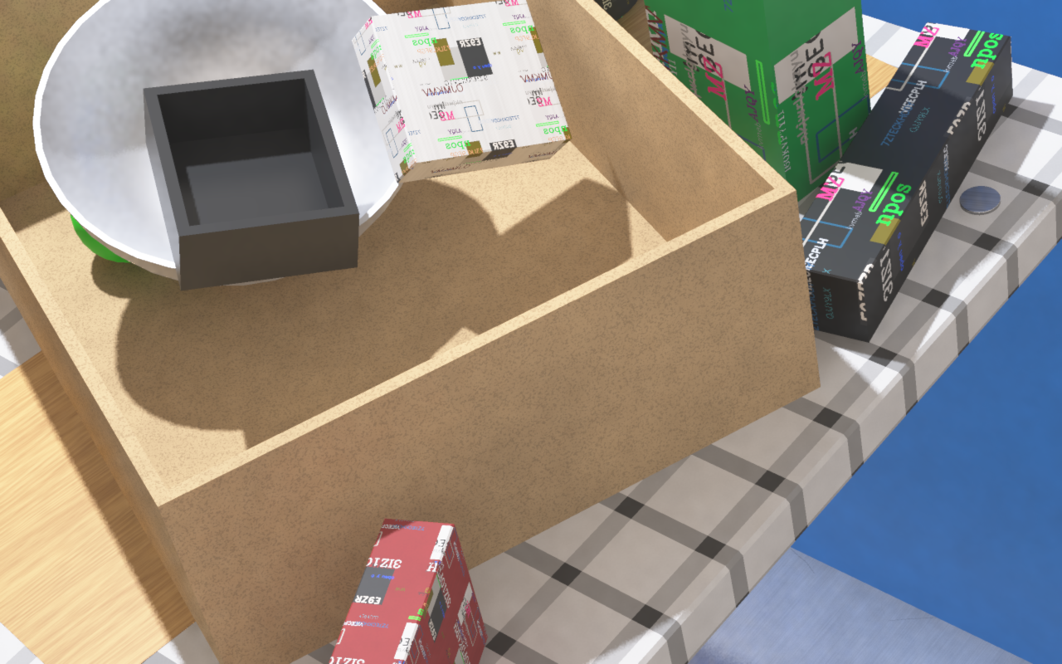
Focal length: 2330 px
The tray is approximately 8.7 cm in width.
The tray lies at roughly 111.8 cm from the camera.
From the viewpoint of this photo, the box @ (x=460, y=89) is 111.7 cm away.
